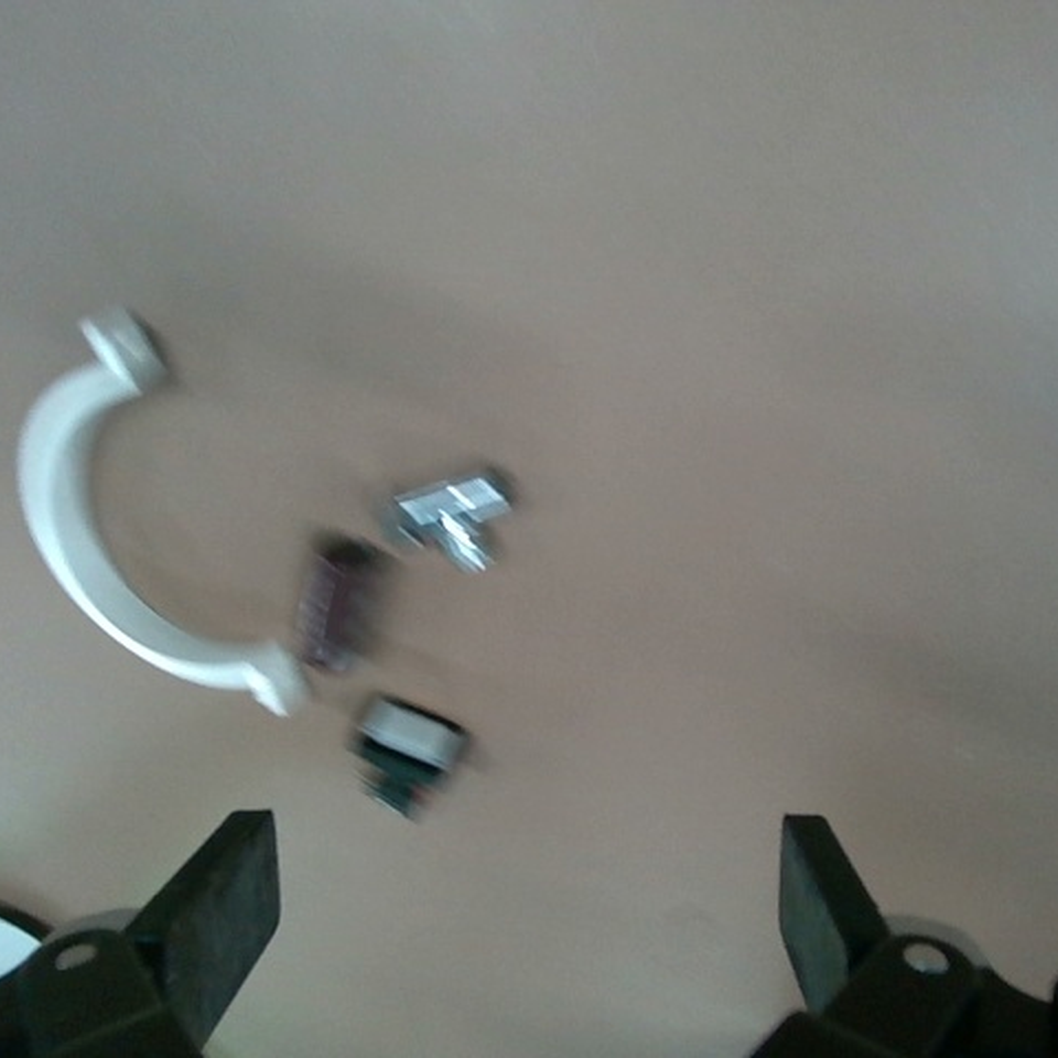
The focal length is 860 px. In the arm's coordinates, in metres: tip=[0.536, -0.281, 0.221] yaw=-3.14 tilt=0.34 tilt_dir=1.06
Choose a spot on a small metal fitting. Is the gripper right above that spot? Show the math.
Small metal fitting: at (439, 516)
Going straight down, the gripper lands at: (645, 488)
Gap right in the picture ≈ -0.089 m
Gap up in the picture ≈ -0.011 m
Picture right, in the arm's axes = (cos(yaw), sin(yaw)) = (cos(-3.14), sin(-3.14)) = (-1.000, -0.002)
Picture up, in the arm's axes = (-sin(yaw), cos(yaw)) = (0.002, -1.000)
Move = gap right × picture right + gap up × picture up = -0.089 × (-1.000, -0.002) + (-0.011) × (0.002, -1.000) = (0.089, 0.011) m
Target = tip + move = (0.536, -0.281) + (0.089, 0.011) = (0.625, -0.270) m
Length of the move = √(0.089² + 0.011²) = 0.090 m
Lined up (within 0.02 m)? 0.090 ≥ 0.02, so no
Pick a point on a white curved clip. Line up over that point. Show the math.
White curved clip: at (69, 413)
Going straight down, the gripper lands at: (645, 488)
Gap right in the picture ≈ -0.264 m
Gap up in the picture ≈ 0.031 m
Picture right, in the arm's axes = (cos(yaw), sin(yaw)) = (cos(-3.14), sin(-3.14)) = (-1.000, -0.002)
Picture up, in the arm's axes = (-sin(yaw), cos(yaw)) = (0.002, -1.000)
Move = gap right × picture right + gap up × picture up = -0.264 × (-1.000, -0.002) + 0.031 × (0.002, -1.000) = (0.264, -0.030) m
Target = tip + move = (0.536, -0.281) + (0.264, -0.030) = (0.800, -0.311) m
Length of the move = √(0.264² + (-0.030)²) = 0.266 m
Already lined up (within 0.02 m)? 0.266 ≥ 0.02, so no
